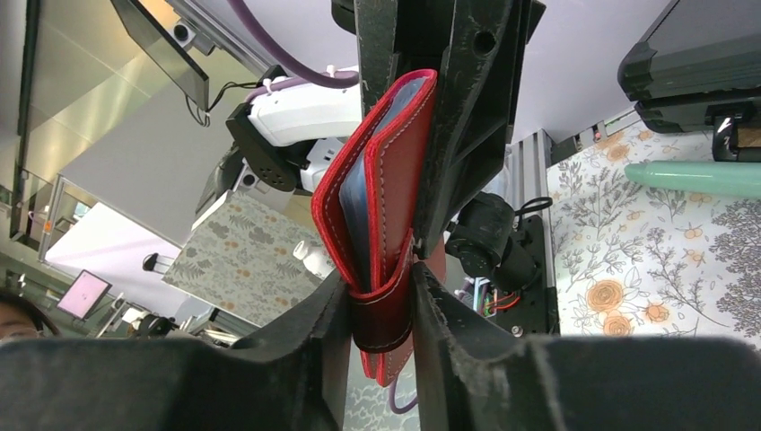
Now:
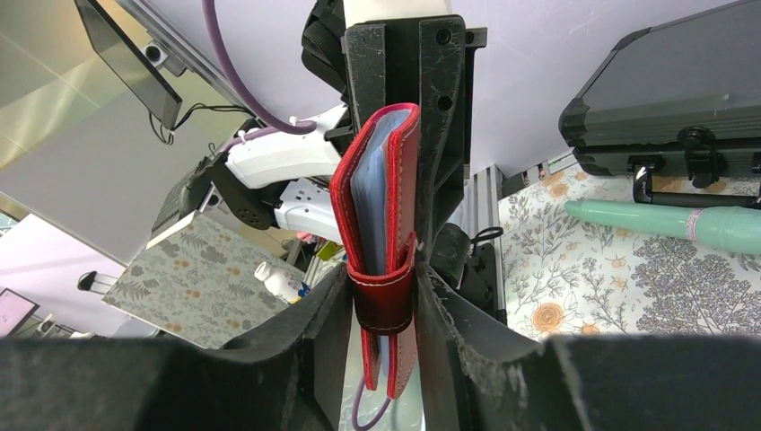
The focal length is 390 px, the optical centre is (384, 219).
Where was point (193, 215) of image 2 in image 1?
[226, 194]
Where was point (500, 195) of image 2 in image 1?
[548, 162]
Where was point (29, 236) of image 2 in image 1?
[100, 222]
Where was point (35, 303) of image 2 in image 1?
[108, 283]
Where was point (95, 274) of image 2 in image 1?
[157, 255]
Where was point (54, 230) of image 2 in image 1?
[119, 216]
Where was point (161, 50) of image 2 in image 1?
[189, 29]
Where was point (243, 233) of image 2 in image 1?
[288, 214]
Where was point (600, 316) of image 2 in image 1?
[670, 295]
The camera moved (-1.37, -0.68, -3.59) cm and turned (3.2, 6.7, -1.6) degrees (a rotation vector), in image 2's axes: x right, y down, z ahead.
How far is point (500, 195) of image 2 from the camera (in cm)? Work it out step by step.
Same point in image 1: (548, 162)
Lens distortion: small
Corrected for the turn = (548, 162) rotated by (-3.2, -6.7, 1.6) degrees = (497, 190)
Parallax in y = 190 - 195 = -5 px, too small to triangulate
Depth by eye ≈ 72.0 cm
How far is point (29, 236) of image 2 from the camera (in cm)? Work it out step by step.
Same point in image 1: (100, 222)
Lens distortion: small
Corrected for the turn = (100, 222) rotated by (-3.2, -6.7, 1.6) degrees = (23, 236)
Parallax in x = 23 - 29 = -6 px, too small to triangulate
Depth by eye ≈ 252.5 cm
